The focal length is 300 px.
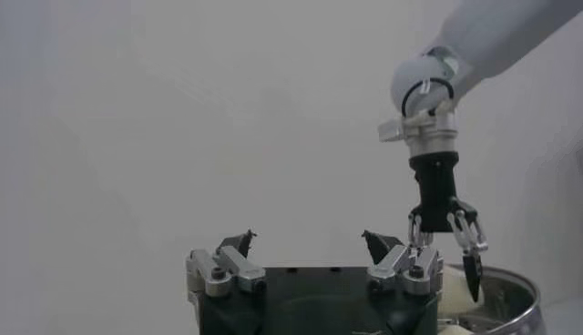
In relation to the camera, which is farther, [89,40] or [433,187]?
[89,40]

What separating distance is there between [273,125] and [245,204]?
0.618 feet

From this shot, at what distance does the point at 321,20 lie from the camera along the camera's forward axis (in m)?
0.719

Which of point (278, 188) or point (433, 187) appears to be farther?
point (278, 188)

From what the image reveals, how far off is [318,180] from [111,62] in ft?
1.662

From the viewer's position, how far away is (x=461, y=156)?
813mm

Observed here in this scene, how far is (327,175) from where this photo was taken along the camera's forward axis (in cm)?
70.6

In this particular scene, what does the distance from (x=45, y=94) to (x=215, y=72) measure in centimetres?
33.5

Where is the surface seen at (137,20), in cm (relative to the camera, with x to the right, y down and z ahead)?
(-32.6, -32.1, 62.9)

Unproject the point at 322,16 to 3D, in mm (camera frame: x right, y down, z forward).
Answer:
(75, -374, 720)

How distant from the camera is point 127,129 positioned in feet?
2.032

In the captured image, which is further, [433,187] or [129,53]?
[129,53]

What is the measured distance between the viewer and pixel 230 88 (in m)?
0.665

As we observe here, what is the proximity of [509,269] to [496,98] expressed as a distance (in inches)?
18.81

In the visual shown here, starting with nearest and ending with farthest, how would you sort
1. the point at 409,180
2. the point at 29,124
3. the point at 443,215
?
the point at 443,215
the point at 29,124
the point at 409,180

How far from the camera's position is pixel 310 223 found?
2.259 feet

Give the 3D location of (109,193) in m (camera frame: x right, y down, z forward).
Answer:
(-0.371, 0.043, 0.609)

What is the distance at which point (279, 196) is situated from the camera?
67.8 cm

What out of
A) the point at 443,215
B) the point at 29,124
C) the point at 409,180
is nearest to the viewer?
the point at 443,215

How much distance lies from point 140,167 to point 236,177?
0.647 feet

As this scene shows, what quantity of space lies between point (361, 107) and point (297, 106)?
0.161 metres

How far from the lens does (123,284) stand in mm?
603

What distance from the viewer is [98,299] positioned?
0.593 metres
